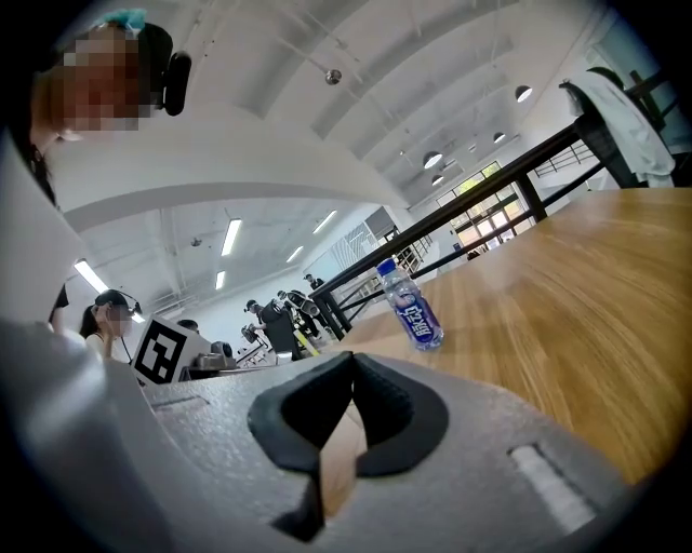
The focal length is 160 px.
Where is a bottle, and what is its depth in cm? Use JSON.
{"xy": [404, 296], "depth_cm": 29.9}
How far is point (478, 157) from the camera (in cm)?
412.3
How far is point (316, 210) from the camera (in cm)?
486.7
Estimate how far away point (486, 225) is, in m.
5.00
